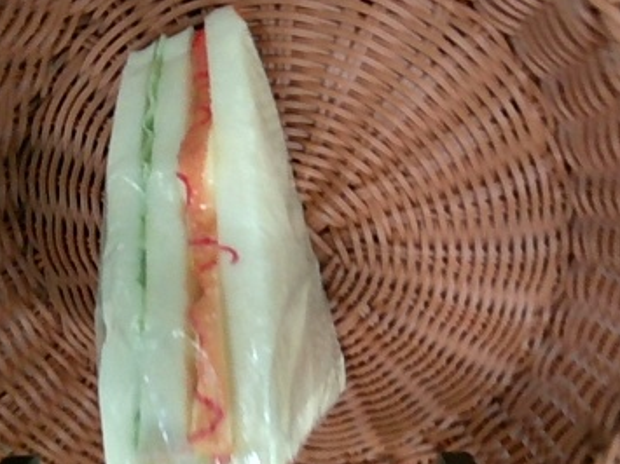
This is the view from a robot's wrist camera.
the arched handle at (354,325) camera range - Not in frame
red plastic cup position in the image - Red plastic cup not found
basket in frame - Yes
